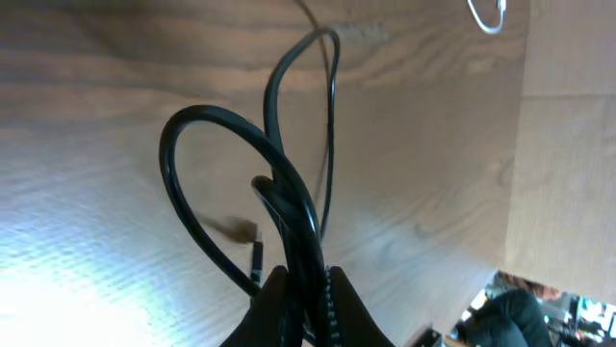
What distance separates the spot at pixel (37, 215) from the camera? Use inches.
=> Maybe 5.8 in.
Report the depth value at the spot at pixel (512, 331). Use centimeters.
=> It's about 145.6 cm away.
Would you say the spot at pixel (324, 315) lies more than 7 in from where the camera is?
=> no
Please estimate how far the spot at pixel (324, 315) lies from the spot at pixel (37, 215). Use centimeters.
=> Roughly 15.1 cm in a straight line.
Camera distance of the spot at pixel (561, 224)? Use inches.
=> I'd estimate 25.0 in.
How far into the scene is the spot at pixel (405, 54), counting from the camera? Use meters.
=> The depth is 0.329 m.
